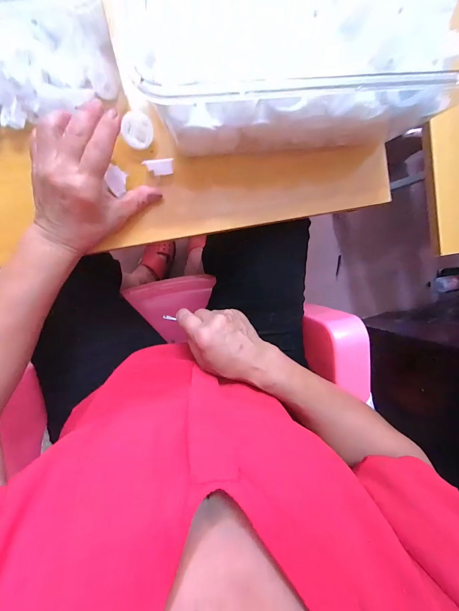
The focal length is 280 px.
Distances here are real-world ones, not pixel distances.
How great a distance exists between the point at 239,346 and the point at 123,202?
0.649ft

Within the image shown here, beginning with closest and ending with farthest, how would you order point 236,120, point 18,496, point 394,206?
1. point 18,496
2. point 236,120
3. point 394,206

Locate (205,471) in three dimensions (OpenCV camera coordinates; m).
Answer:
(-0.017, 0.120, 0.200)

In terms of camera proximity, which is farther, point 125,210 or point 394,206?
point 394,206

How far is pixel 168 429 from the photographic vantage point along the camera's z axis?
23.0cm

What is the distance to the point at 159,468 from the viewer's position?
205mm

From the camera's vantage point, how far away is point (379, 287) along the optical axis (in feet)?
2.860

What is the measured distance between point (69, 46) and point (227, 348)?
355 mm

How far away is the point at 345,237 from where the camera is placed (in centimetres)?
86.7

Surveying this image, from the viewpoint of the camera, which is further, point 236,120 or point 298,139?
point 298,139

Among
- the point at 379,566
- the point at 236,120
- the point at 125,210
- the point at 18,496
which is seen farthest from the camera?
the point at 125,210

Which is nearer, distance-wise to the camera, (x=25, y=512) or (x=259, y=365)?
(x=25, y=512)

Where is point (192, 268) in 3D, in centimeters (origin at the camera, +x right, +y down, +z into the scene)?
(-9.7, -9.8, 73.2)

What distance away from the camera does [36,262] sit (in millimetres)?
266

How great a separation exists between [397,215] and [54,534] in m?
0.920

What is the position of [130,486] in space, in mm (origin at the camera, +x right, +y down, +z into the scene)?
(-71, 130, 198)

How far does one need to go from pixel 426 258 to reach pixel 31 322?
98.1 centimetres

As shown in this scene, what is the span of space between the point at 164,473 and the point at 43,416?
0.285 meters

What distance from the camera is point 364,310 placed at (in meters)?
0.896

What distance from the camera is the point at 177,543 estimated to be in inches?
6.52

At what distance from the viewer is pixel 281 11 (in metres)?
0.247

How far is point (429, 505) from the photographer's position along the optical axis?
23.2 cm

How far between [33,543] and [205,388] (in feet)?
0.549
